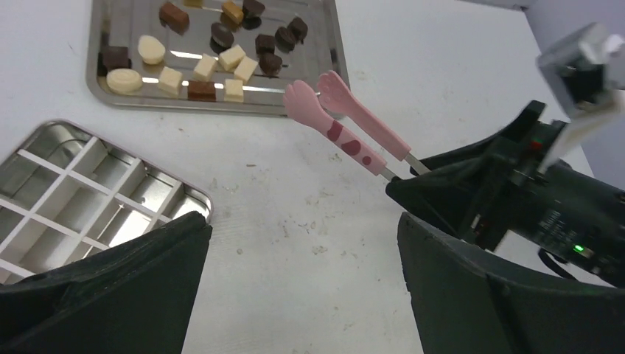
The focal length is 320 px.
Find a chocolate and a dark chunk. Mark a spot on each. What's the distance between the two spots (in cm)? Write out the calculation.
Chocolate: at (222, 35), depth ≈ 43.9 cm
Dark chunk: at (200, 90), depth ≈ 40.8 cm
Offset across the image ≈ 8.8 cm
Depth offset = 43.9 − 40.8 = 3.1 cm
Distance = √(offset across the image² + depth offset²) = √(8.8² + 3.1²) = 9.3 cm
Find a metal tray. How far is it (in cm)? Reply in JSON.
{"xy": [124, 18], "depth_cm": 41.8}
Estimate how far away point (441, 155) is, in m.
0.287
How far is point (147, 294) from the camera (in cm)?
9.4
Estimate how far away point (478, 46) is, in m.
0.661
